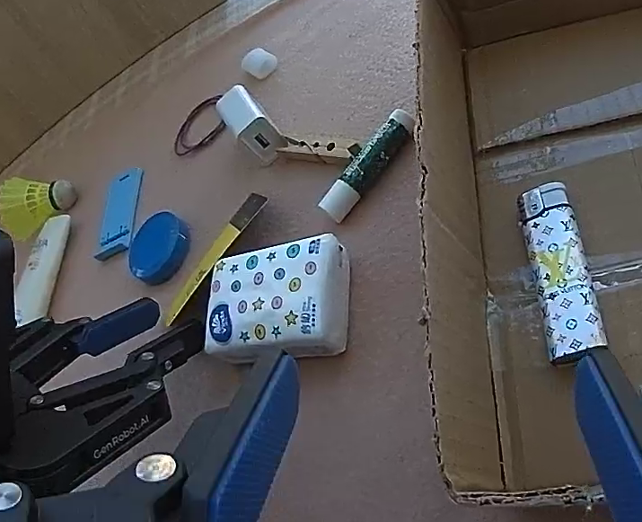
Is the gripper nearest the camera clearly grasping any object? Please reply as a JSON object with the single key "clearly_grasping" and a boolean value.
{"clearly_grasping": false}
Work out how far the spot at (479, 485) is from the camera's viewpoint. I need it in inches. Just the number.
6.9
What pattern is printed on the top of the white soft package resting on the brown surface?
The package is printed with small colourful stars and round circular motifs.
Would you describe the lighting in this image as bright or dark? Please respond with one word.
Bright
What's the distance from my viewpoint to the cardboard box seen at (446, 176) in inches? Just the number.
8.9
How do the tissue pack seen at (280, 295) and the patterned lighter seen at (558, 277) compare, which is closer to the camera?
patterned lighter
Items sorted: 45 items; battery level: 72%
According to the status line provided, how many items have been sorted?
According to the status line, 45 items have been sorted.
